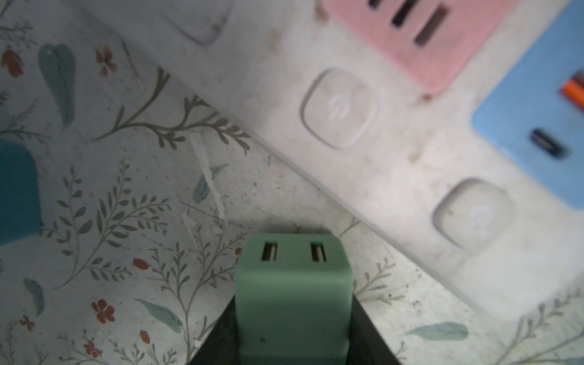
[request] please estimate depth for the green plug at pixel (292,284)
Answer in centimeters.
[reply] 6.6
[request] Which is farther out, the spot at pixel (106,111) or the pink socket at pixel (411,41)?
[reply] spot at pixel (106,111)
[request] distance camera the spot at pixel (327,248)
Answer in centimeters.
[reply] 7.7
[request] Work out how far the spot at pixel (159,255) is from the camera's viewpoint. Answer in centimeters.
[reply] 10.8
